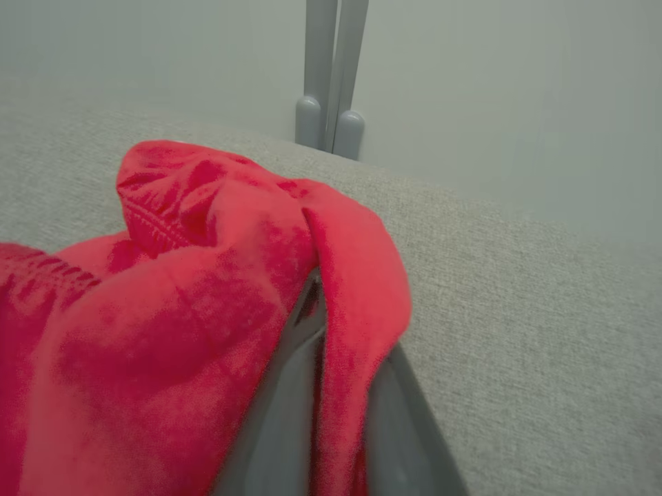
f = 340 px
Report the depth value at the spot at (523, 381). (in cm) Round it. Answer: around 16 centimetres
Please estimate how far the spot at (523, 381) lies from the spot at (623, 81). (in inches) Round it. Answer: around 16 inches
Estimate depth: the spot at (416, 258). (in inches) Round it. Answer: around 8 inches
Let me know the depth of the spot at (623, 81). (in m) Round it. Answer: around 0.38 metres
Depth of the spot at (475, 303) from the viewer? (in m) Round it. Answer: around 0.19 metres
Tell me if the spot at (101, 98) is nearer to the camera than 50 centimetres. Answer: yes
